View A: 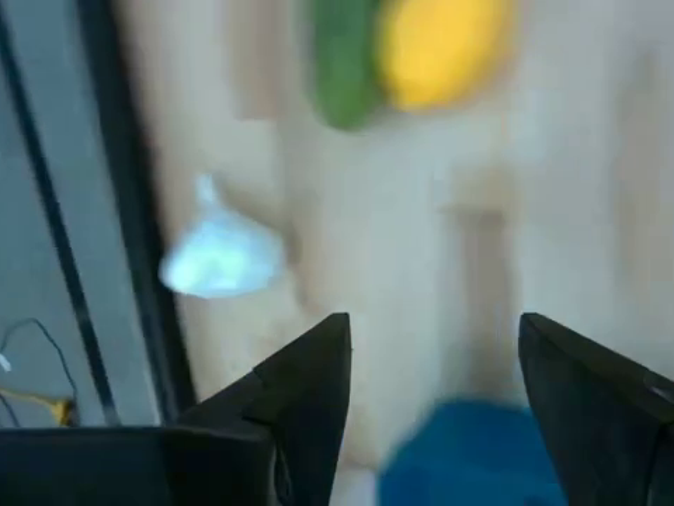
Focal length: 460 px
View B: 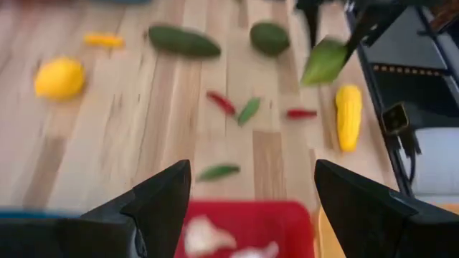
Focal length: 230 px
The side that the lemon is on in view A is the right.
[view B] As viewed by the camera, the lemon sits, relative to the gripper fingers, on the left.
